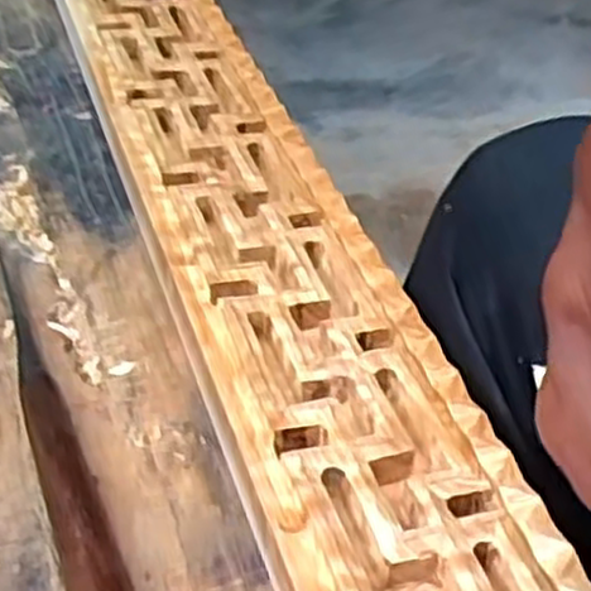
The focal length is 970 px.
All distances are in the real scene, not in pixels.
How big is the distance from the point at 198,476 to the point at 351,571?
84mm

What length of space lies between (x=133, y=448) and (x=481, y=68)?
5.054ft

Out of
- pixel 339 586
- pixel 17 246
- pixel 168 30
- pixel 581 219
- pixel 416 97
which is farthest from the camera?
pixel 416 97

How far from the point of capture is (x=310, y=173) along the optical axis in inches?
17.33

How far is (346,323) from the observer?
13.92 inches

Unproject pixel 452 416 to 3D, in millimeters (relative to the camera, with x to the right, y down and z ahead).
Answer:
(53, 41, 321)

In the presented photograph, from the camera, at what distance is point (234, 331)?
0.35 m

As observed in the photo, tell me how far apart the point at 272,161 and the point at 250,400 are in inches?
6.35

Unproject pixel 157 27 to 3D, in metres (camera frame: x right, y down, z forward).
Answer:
(-0.075, -0.146, 0.566)

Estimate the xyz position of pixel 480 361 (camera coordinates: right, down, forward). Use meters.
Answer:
(0.069, 0.024, 0.355)

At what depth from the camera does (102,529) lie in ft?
0.97

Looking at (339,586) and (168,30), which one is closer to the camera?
(339,586)

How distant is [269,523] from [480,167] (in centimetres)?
16.2

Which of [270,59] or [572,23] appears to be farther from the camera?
[572,23]

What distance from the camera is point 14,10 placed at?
64.3 centimetres

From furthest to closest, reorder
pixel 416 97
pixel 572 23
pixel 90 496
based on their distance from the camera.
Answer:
pixel 572 23, pixel 416 97, pixel 90 496

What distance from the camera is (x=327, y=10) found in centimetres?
194.9

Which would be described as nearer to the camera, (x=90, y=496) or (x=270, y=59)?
(x=90, y=496)

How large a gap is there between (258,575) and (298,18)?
5.640 feet

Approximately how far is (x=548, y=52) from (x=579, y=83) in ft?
0.28

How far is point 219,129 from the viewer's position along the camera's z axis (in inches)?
18.41

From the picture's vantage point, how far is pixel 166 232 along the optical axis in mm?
405

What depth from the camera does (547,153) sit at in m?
0.35
